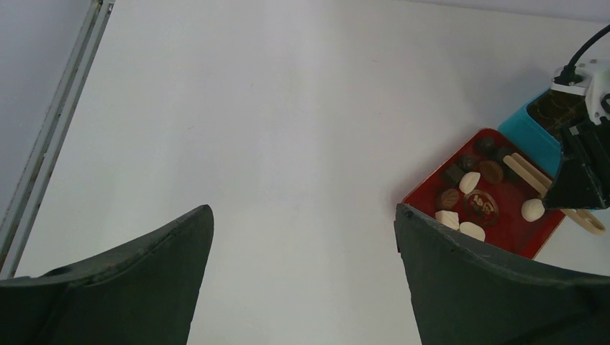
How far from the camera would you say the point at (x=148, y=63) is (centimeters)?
46.7cm
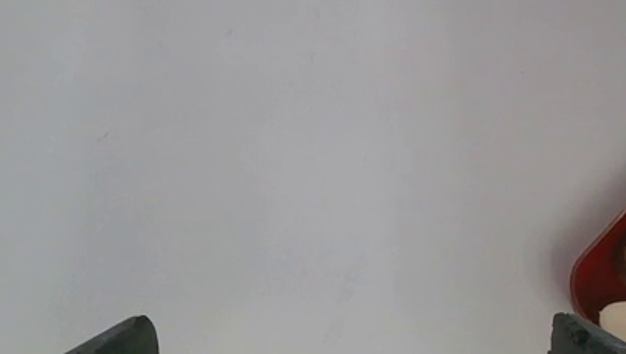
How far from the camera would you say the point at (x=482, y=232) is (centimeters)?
41.0cm
